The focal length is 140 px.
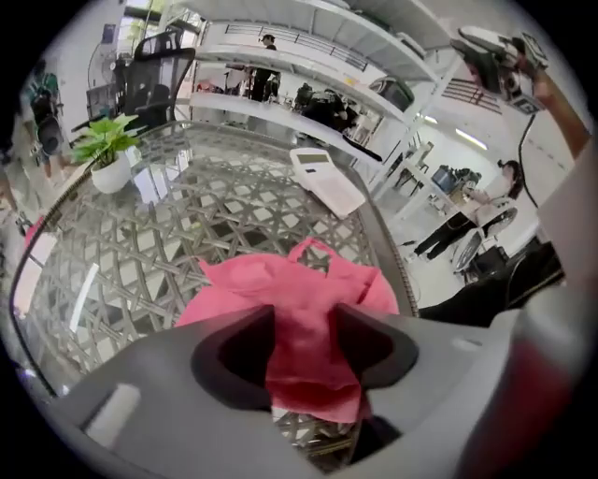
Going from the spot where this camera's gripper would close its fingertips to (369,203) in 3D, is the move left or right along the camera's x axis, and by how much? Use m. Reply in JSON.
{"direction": "right", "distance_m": 0.155}

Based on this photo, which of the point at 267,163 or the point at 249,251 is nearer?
the point at 249,251

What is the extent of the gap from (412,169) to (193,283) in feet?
6.280

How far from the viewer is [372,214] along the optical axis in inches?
11.20

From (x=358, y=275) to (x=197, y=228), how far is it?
19.0 centimetres

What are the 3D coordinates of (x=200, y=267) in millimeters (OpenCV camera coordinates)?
(-101, 29, 121)

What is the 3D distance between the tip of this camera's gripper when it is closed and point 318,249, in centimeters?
8.2

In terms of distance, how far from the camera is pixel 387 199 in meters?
2.210

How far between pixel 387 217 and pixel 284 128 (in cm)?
178.4

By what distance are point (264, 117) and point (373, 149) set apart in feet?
3.904

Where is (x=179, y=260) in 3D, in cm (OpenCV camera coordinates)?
(-12.4, 2.3, 11.6)

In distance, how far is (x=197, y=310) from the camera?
0.096 metres

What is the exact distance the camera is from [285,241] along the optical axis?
6.93 inches

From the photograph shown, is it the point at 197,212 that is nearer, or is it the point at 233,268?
the point at 233,268

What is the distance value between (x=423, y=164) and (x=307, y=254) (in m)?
3.197

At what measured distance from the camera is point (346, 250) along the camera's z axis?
0.201 m

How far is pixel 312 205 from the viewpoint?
24.1 centimetres

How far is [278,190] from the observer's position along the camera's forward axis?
23.7 cm

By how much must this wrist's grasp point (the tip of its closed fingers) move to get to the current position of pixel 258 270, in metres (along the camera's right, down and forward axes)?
(-0.048, -0.023, 0.015)

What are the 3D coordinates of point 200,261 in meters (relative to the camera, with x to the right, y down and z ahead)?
(-0.103, 0.024, 0.124)

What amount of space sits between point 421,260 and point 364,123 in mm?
3358

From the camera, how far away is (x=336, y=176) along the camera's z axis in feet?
0.901

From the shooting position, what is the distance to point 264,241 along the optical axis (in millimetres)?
166

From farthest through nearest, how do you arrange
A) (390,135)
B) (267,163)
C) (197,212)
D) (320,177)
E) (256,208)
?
(390,135), (267,163), (320,177), (256,208), (197,212)

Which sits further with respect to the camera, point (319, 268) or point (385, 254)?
point (385, 254)

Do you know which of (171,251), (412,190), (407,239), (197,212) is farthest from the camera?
(412,190)
